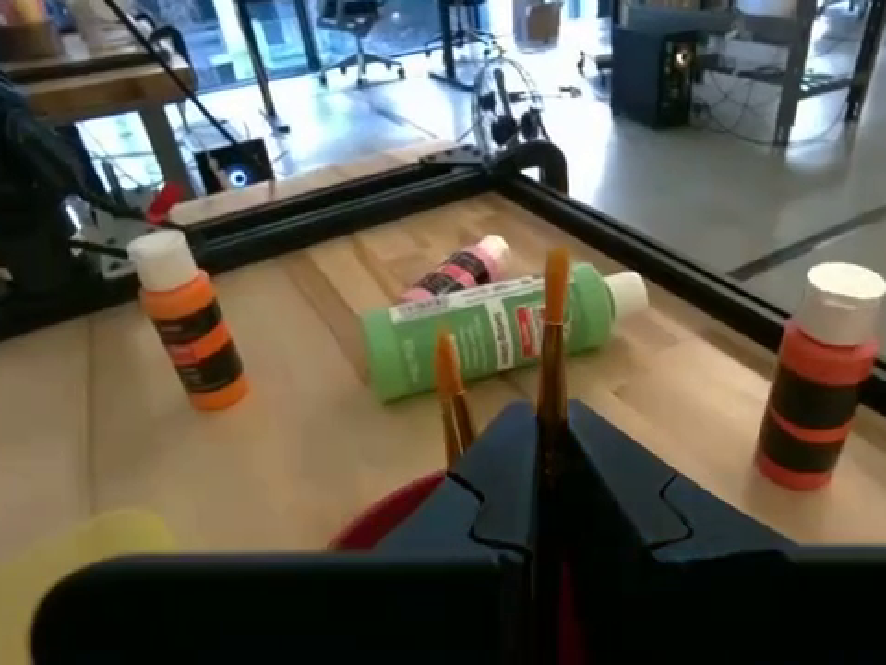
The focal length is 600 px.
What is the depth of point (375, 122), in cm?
360.2
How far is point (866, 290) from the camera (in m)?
0.21
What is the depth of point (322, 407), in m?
0.33
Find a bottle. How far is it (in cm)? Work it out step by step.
Location: (178, 294)
Edge pixels: (147, 235), (231, 404)
Size in the image = sqrt((231 - 147)^2 + (404 - 235)^2) = 189 px
Real size ≈ 10.0 cm
Distance from the camera = focal length * real size / size in the image = 600 * 10.0 / 189 = 31.7 cm
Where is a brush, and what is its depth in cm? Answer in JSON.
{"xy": [550, 407], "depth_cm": 9.9}
